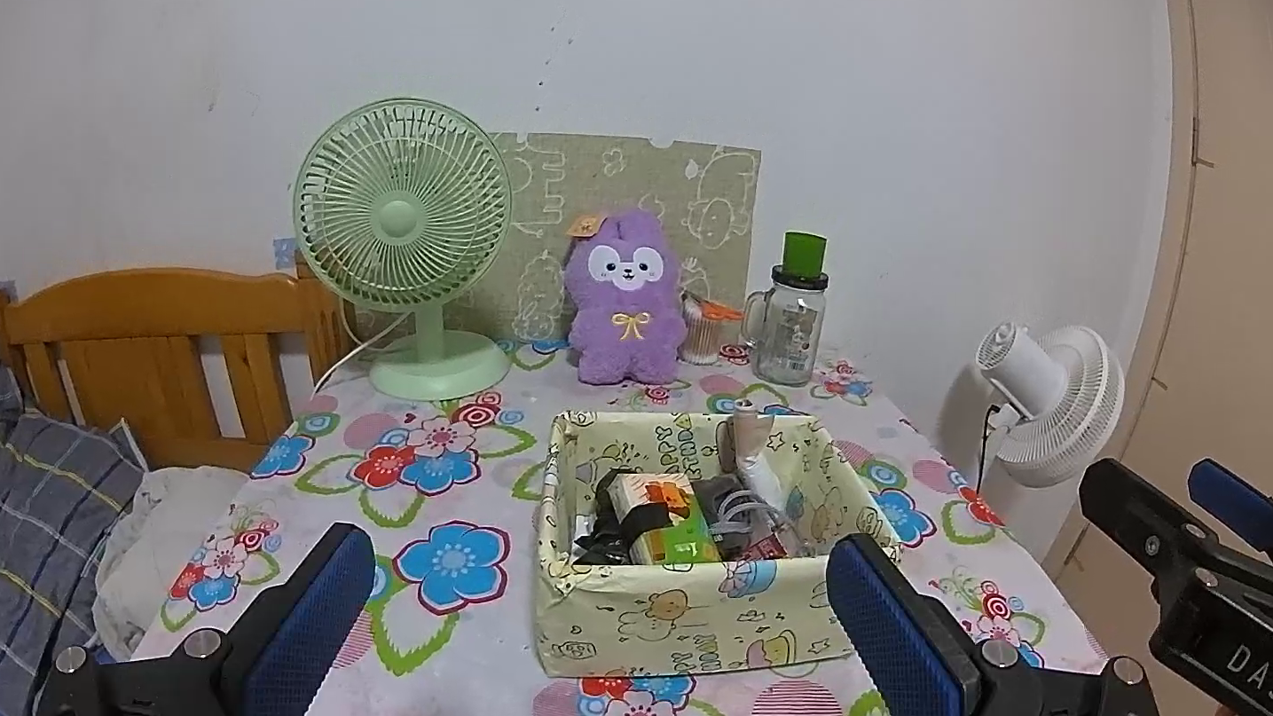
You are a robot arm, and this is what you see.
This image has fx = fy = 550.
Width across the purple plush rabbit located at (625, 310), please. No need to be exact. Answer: Close to 14 cm.
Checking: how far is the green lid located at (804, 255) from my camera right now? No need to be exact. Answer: Roughly 61 cm.
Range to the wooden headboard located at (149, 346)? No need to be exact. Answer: Close to 69 cm.
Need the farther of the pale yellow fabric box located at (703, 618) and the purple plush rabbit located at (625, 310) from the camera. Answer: The purple plush rabbit, by depth.
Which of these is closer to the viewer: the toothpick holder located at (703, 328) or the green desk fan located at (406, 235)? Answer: Should be the green desk fan.
